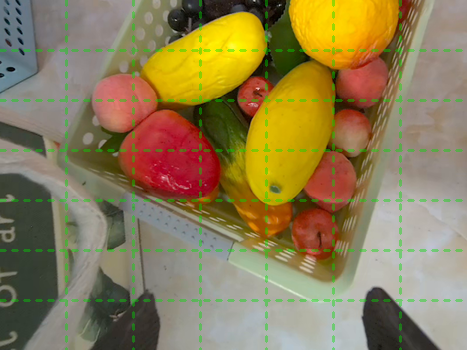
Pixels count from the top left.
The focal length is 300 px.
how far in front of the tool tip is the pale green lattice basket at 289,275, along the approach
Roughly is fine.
47 millimetres or so.
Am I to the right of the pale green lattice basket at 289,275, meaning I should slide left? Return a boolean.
False
